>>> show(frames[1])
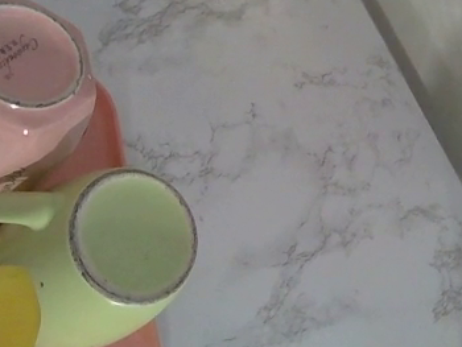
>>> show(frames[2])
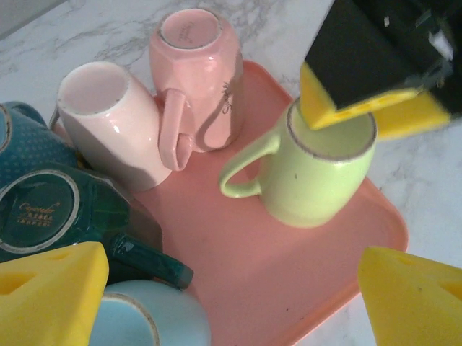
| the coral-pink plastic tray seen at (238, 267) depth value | 240 millimeters |
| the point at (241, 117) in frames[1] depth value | 427 millimeters |
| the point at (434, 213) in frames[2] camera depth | 259 millimeters |
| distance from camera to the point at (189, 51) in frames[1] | 418 millimeters |
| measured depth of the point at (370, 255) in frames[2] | 87 millimeters |
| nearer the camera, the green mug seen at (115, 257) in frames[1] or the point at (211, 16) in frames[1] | the green mug seen at (115, 257) in frames[1] |
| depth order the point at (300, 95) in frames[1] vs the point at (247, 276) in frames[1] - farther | the point at (300, 95) in frames[1] |
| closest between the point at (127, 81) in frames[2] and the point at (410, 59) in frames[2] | the point at (410, 59) in frames[2] |
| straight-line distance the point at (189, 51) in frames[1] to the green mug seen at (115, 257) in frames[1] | 246 millimeters |
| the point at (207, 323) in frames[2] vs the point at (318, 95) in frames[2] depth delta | 66 millimeters |
